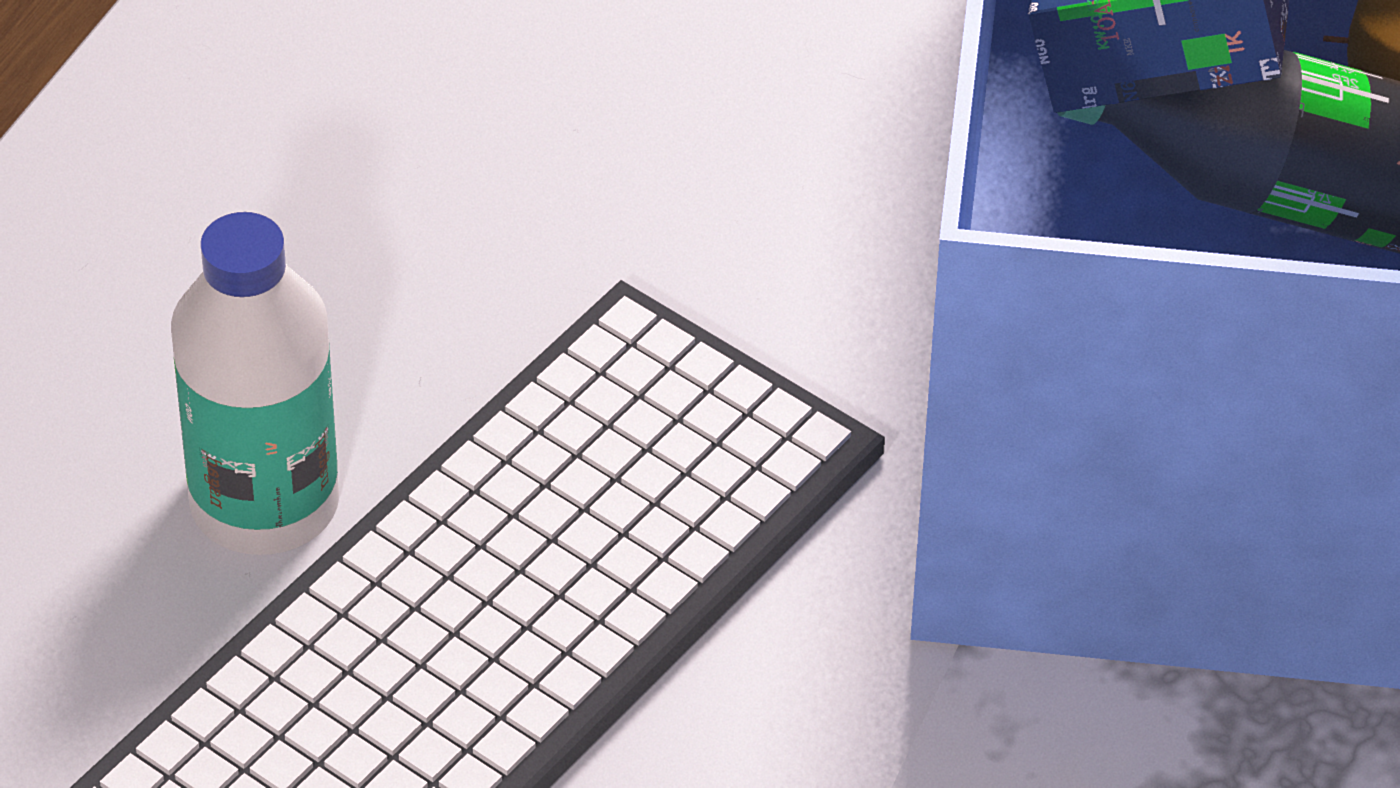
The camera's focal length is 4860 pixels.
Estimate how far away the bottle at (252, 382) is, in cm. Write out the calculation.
Physical size ≈ 5.6 cm
Opposite edges: (177, 390), (331, 375)
Size in pixels = √((331 − 177)² + (390 − 375)²) = 155 px
Distance = focal length × physical size ÷ size in pixels = 4860 × 5.6 ÷ 155 = 175.6 cm
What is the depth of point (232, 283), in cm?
174.3
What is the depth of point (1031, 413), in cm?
170.8
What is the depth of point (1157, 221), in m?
1.95
